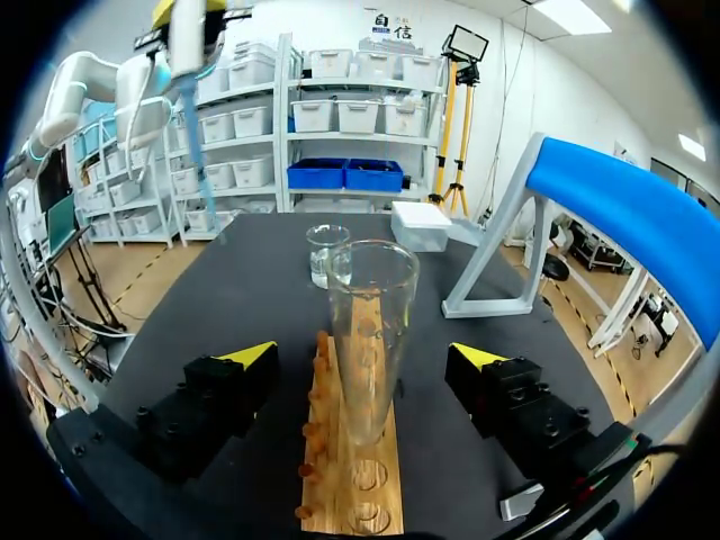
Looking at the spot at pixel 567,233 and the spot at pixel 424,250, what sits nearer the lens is the spot at pixel 424,250.
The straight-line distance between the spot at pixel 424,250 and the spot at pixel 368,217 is 21 centimeters.
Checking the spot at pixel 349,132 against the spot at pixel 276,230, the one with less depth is the spot at pixel 276,230.
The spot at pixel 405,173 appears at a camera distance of 216 centimeters.
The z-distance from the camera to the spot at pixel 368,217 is 63 centimeters.
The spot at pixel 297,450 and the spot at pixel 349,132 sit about 168 centimeters from each other.
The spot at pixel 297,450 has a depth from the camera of 16 centimeters.
